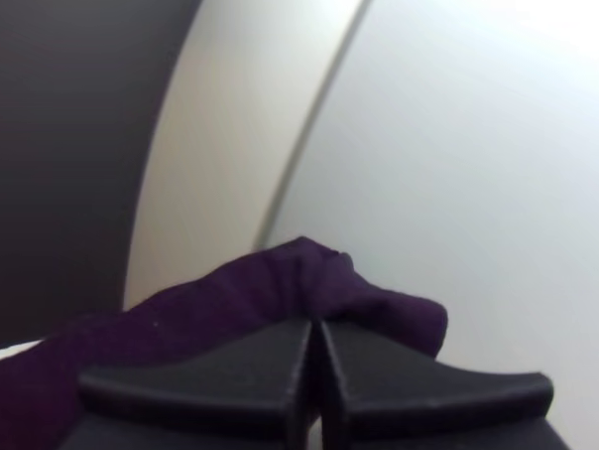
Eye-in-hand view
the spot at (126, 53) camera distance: 76.8 cm.
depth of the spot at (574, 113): 35.3 cm.
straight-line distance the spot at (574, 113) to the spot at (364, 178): 37.6 cm.
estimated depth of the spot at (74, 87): 71.2 cm.
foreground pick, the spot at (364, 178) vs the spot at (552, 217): The spot at (552, 217).
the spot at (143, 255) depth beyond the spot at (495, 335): 70.5 cm.
